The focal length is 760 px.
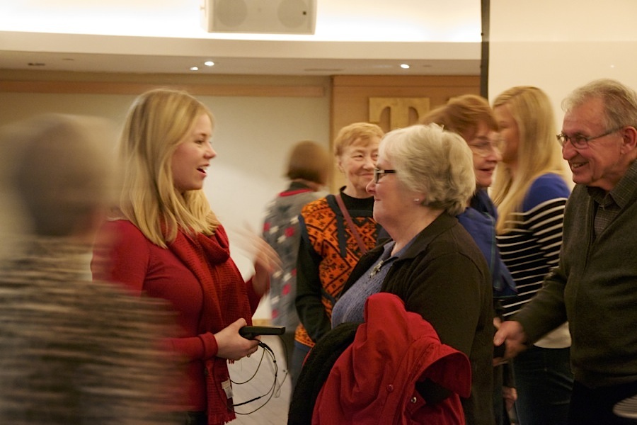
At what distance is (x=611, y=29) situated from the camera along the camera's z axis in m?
4.56

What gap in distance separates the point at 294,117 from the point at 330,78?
2.18 feet

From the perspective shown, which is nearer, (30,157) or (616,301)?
(30,157)

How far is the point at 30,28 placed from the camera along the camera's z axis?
287 inches

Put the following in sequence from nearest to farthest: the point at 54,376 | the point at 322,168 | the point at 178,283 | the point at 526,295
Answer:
the point at 54,376, the point at 178,283, the point at 526,295, the point at 322,168

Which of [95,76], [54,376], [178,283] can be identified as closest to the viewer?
[54,376]

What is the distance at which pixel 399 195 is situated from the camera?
216 cm

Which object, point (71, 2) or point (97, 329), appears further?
point (71, 2)

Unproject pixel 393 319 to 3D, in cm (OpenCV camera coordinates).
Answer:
(18, 27, 188)

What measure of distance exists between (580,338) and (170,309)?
1.24m

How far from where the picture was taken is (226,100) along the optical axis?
9.24 m

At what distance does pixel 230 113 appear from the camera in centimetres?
926

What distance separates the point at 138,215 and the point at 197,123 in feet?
1.12

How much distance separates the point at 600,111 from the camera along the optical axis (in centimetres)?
235

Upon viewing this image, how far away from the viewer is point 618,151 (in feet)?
7.66

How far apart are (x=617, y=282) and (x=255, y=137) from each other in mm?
7368

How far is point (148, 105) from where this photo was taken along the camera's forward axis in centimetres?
223

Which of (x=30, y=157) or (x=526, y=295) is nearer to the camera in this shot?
(x=30, y=157)

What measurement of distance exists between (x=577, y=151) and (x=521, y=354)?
2.75 ft

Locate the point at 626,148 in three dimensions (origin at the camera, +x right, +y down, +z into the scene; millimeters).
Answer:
(944, -197, 2334)

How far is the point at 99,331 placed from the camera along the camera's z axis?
1.14m

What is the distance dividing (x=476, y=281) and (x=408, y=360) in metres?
0.30

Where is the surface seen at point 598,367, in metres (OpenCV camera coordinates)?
(0.84, 0.47, 2.28)
